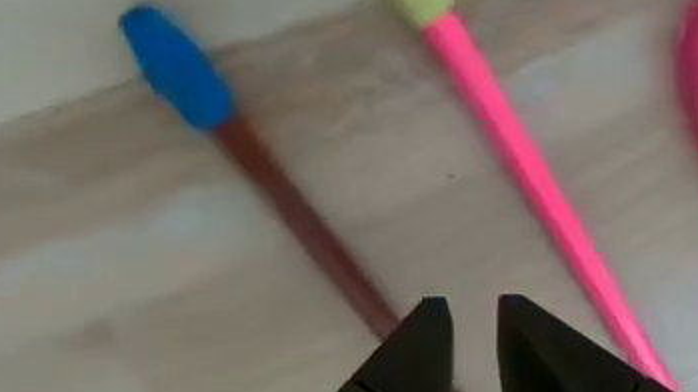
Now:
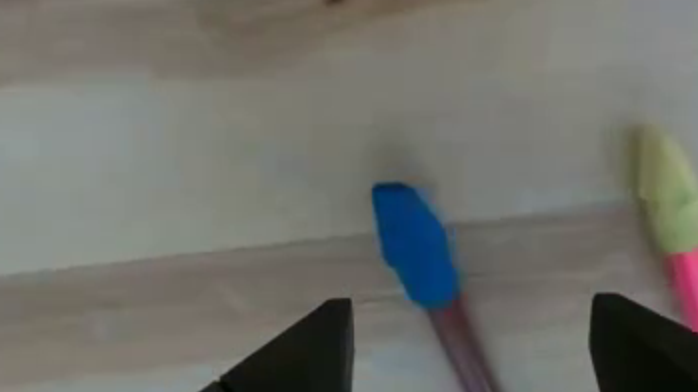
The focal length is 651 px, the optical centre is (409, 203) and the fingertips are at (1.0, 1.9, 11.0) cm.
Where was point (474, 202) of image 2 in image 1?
[236, 19]
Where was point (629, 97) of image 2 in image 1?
out of view
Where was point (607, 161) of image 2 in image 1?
out of view
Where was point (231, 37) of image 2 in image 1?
out of view
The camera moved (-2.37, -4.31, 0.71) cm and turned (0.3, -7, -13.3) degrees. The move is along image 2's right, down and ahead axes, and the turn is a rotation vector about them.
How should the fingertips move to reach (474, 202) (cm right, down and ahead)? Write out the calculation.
Match in image 1: (236, 19)
Lens distortion: small
Without the rotation = (236, 19) rotated by (-0.3, 7, 13.3) degrees = (363, 1)
Parallax in y = 1 - 202 = -201 px
Pixels from centre = 1 - 203 = -202 px
Depth = (focal length · move down - pixels from centre · move ahead) / parallax = (651 · (-4.31) - (-202) · 0.71) / (-201) = (-2805.81 - (-143.42)) / (-201) = -2662.39 / (-201) = 13.2 cm
Right of the camera = (x - centre x) · depth / focal length = (474 - 409) · 13.2 / 651 = 1.3 cm
Down from the camera = (y - centre y) · depth / focal length = (202 - 203) · 13.2 / 651 = 0.0 cm
Offset = (right, down, depth) - fingertips = (1.3, 0.0, 13.2) - (1.0, 1.9, 11.0) = (0.3, -1.9, 2.2) cm
Between the fingers? no
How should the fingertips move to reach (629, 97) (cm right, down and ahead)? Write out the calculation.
Match in image 1: out of view, so can't triangulate
Depth by eye ≈ 12.5 cm
Right of the camera = (x - centre x) · depth / focal length = (629 - 409) · 12.5 / 651 = 4.2 cm
Down from the camera = (y - centre y) · depth / focal length = (97 - 203) · 12.5 / 651 = -2.0 cm
Offset = (right, down, depth) - fingertips = (4.2, -2.0, 12.5) - (1.0, 1.9, 11.0) = (3.2, -3.9, 1.5) cm
Between the fingers? no
